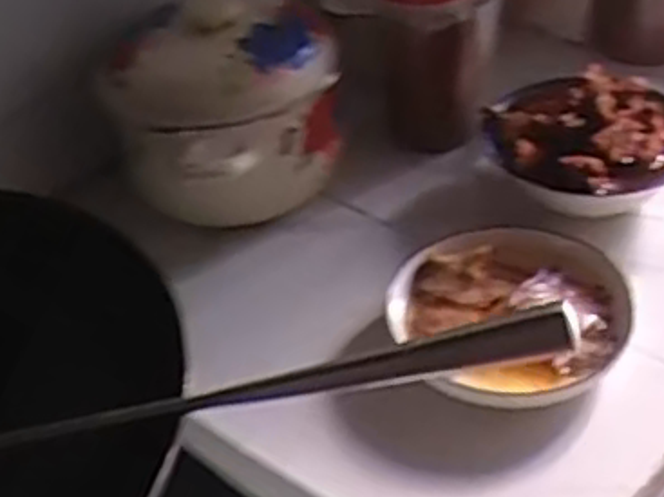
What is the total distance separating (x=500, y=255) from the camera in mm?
779

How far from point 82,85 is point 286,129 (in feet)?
0.553

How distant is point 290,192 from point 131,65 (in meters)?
0.170

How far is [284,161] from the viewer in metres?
0.844

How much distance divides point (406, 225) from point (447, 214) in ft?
0.125

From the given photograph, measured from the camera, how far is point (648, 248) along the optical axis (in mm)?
830

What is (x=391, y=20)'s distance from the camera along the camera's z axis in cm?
93.4

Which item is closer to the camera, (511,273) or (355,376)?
(355,376)

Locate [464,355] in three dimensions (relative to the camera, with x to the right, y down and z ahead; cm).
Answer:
(5.8, 4.7, 44.6)

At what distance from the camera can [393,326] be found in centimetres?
71.3

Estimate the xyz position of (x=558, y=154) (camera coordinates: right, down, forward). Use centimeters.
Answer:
(17.6, -7.3, 78.2)

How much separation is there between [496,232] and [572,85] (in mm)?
191

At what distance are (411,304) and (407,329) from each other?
28mm

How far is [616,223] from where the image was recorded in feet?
2.772

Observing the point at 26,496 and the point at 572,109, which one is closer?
the point at 26,496

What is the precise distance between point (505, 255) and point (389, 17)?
27.9 centimetres

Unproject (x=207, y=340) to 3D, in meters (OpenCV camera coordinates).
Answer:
(-0.110, 0.081, 0.909)

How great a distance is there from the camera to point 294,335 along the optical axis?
91.4 centimetres

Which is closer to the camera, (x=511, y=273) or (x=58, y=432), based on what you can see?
(x=58, y=432)

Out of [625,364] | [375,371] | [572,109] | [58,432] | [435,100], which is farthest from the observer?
[435,100]

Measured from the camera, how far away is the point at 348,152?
90.8cm

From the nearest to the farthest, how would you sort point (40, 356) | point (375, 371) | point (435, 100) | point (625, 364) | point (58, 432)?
point (375, 371) < point (58, 432) < point (40, 356) < point (625, 364) < point (435, 100)

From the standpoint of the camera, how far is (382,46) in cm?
96.5
